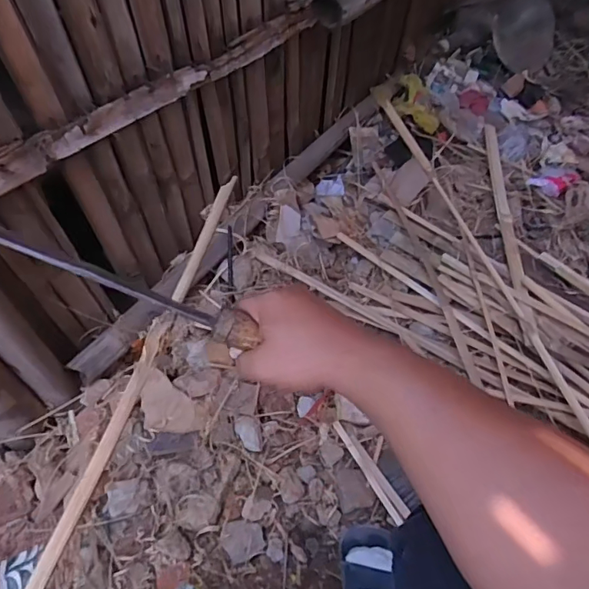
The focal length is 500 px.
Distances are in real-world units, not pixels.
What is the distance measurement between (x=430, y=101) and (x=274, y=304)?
90.0 centimetres

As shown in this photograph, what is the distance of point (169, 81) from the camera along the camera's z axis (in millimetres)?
628

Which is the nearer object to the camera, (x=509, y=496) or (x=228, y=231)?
(x=509, y=496)

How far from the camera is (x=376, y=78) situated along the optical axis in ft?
3.777

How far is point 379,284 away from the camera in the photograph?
88.5cm

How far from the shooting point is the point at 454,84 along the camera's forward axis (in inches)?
46.38

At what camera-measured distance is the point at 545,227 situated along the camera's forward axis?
0.962 metres

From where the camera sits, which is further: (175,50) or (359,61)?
(359,61)

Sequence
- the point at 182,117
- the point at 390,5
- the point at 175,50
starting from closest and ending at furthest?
the point at 175,50, the point at 182,117, the point at 390,5

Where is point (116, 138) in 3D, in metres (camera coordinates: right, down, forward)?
(-0.218, -0.192, 0.611)

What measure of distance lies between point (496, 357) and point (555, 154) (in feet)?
1.711

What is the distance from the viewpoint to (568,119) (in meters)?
1.118

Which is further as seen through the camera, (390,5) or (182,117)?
(390,5)

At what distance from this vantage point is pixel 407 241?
907mm

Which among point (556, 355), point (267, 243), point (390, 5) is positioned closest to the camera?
point (556, 355)

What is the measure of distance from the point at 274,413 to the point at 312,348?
1.340 feet

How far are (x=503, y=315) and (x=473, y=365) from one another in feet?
0.362

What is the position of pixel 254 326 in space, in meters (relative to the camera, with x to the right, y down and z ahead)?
(-0.032, 0.026, 0.403)

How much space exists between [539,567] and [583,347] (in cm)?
61.4

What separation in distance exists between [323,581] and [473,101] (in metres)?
1.026

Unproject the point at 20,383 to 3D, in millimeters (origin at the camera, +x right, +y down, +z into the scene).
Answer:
(-349, 113, 635)

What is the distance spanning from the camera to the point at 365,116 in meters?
1.112

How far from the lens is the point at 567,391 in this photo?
737 millimetres
